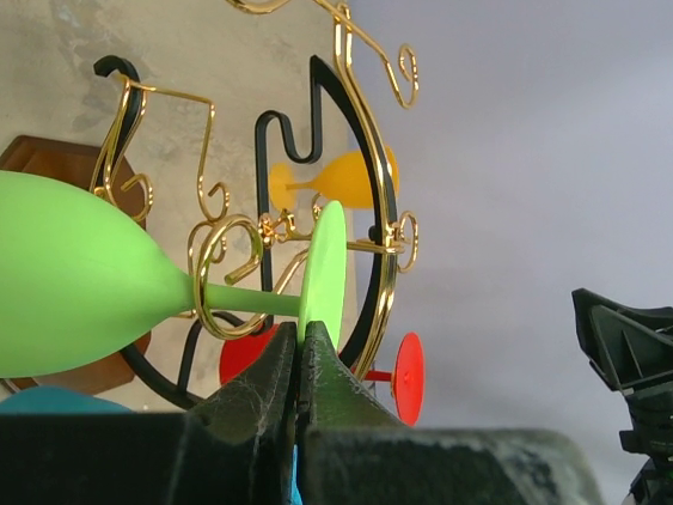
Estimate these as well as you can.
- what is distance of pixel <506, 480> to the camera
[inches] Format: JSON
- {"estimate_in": 1.2}
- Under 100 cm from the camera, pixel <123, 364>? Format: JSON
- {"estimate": true}
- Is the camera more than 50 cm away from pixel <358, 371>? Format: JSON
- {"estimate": false}
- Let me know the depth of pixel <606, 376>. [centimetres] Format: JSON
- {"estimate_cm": 45.4}
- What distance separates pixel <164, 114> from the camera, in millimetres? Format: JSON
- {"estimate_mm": 488}
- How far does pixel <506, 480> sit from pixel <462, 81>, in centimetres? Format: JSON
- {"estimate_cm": 90.6}
